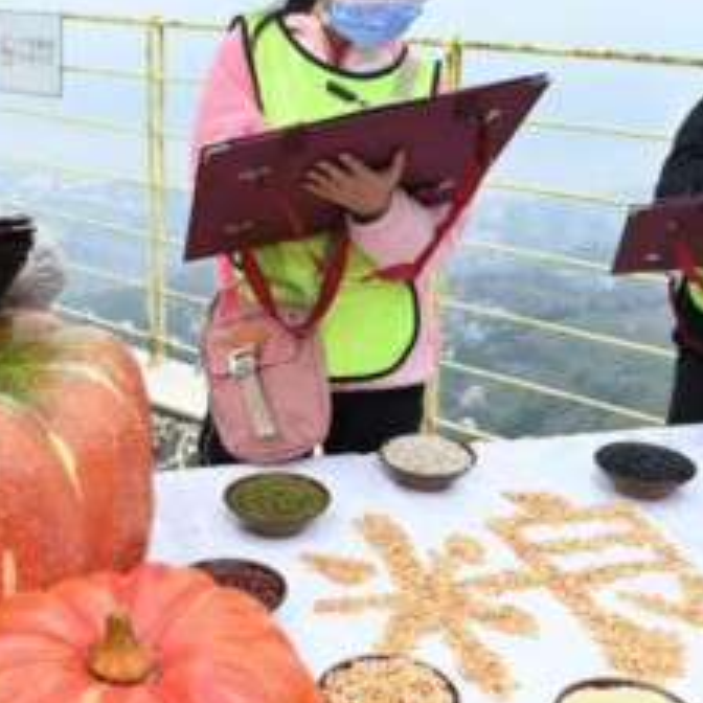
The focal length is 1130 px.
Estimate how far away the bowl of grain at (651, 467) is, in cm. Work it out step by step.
Opposite edges: (593, 457), (697, 473)
Physical size ≈ 13.9 cm
Apparent size = sqrt((697 - 593)^2 + (473 - 457)^2) = 105 px
Distance from the camera = focal length * physical size / apparent size = 1130 * 13.9 / 105 = 149.6 cm
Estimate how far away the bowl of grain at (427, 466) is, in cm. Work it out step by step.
Opposite edges: (379, 459), (477, 459)
Physical size ≈ 13.1 cm
Apparent size = 477 - 379 = 98 px
Distance from the camera = focal length * physical size / apparent size = 1130 * 13.1 / 98 = 151.1 cm
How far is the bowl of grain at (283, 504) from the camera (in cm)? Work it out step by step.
Opposite edges: (223, 499), (330, 504)
Physical size ≈ 13.2 cm
Apparent size = sqrt((330 - 223)^2 + (504 - 499)^2) = 107 px
Distance from the camera = focal length * physical size / apparent size = 1130 * 13.2 / 107 = 139.4 cm
